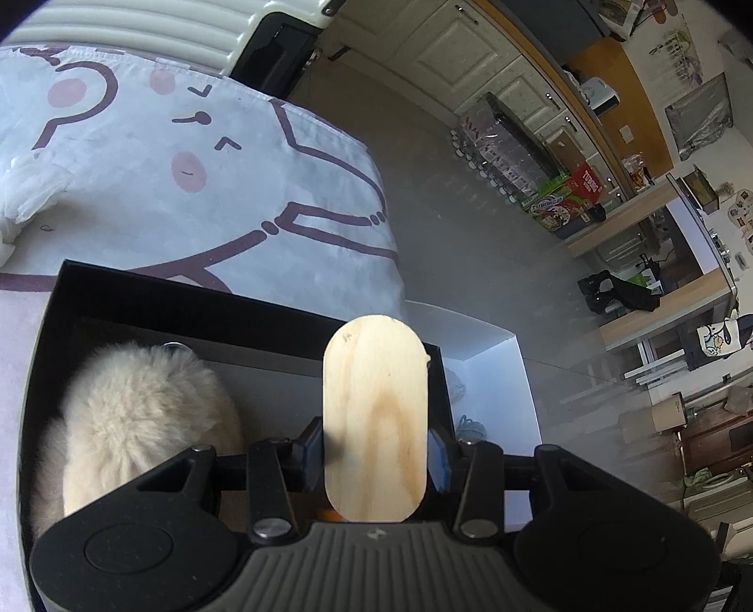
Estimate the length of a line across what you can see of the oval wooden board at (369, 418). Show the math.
Physical span ~ 4.3 cm
Edge pixels: (323, 418), (427, 418)
Apparent span = 427 - 323 = 104 px
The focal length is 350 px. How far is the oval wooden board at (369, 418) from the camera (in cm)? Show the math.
Distance from the camera = focal length * physical span / apparent span = 350 * 4.3 / 104 = 14.5 cm
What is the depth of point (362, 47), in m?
0.865
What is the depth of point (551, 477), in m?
0.076
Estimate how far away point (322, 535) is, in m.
0.059
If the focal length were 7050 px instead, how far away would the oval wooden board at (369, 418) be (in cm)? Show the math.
Distance from the camera = focal length * physical span / apparent span = 7050 * 4.3 / 104 = 291.5 cm
